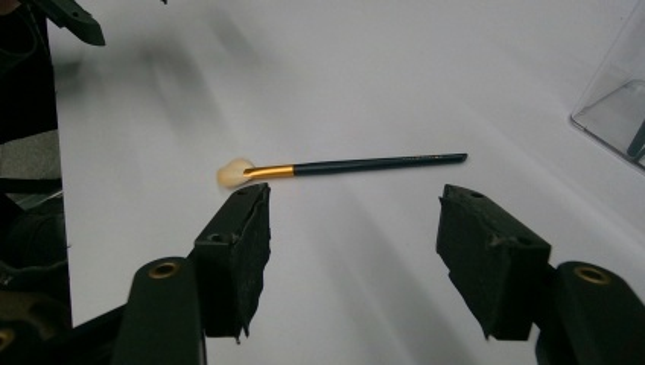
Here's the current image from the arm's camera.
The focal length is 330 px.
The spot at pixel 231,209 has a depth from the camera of 0.086m.
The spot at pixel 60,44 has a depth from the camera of 0.397m.
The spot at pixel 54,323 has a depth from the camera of 0.285m.
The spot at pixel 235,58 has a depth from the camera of 0.307m.
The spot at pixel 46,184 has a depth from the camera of 1.137m.
